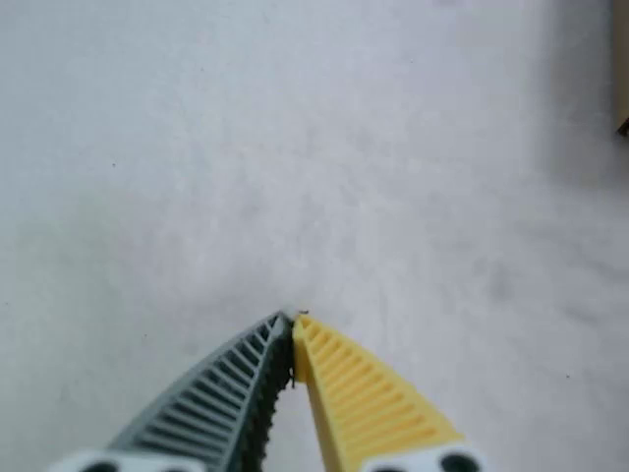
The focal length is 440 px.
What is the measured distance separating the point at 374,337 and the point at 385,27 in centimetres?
15.8

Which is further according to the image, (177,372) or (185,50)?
(185,50)

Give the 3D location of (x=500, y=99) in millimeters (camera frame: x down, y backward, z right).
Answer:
(-62, -201, 84)

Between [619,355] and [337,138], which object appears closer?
[619,355]

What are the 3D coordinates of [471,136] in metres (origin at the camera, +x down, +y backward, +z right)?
(-0.044, -0.196, 0.069)

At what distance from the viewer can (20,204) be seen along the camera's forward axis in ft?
0.712

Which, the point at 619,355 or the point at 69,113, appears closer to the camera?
the point at 619,355

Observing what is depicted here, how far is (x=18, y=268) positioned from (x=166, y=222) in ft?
0.233

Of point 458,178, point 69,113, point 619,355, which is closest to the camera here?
point 619,355

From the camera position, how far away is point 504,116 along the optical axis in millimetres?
197

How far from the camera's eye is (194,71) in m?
0.236

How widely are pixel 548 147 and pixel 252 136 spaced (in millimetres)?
132

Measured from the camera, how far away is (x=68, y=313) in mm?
190

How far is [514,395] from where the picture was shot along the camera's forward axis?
0.501ft

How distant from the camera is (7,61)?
26.2 cm

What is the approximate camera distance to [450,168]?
0.626 feet

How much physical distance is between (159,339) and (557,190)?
0.171 m

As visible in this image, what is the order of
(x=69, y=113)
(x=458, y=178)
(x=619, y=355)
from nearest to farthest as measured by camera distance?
(x=619, y=355) → (x=458, y=178) → (x=69, y=113)

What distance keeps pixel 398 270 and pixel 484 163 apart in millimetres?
61

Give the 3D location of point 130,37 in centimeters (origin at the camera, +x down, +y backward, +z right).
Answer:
(-11.3, -25.4, -10.6)

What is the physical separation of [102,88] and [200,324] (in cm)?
14.7

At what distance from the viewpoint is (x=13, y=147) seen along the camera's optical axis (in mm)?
233

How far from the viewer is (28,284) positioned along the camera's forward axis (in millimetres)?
198
